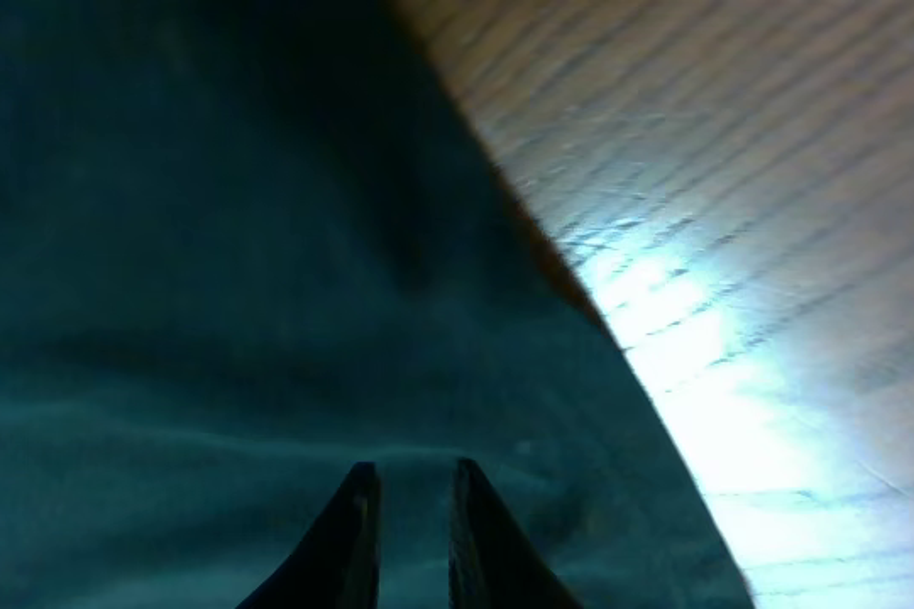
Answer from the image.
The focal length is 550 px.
**Forward distance along the gripper's pointing direction, fingertips to the dark fabric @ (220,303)?**
3.8 cm

**How far left or right should I steer the arm to line up with the dark fabric?**
left 4.3 cm

